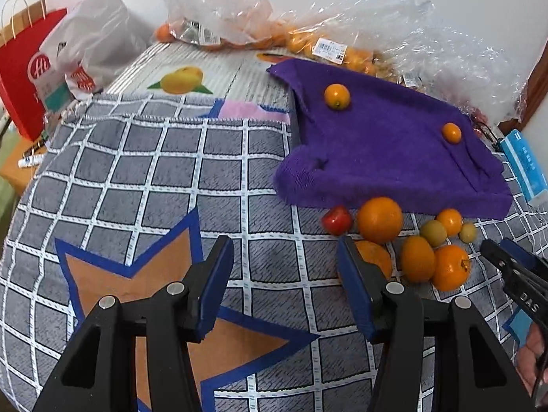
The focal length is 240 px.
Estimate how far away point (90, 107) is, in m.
0.215
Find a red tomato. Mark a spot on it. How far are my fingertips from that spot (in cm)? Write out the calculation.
Where the fingertips would meet: at (285, 243), depth: about 13.1 cm
Red tomato: at (337, 220), depth: about 18.5 cm
Ahead = object depth - fingertip depth = 18.5 - 13.1 = 5.4 cm
Right of the fingertips: about 4.1 cm
Down from the fingertips: about -0.3 cm
Total distance = sqrt(ahead^2 + right^2 + down^2) = sqrt(5.4^2 + 4.1^2 + (-0.3)^2) = 6.8 cm
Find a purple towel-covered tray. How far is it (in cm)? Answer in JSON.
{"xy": [387, 146], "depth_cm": 28.0}
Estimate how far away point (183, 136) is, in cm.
22.6
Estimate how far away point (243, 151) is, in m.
0.228
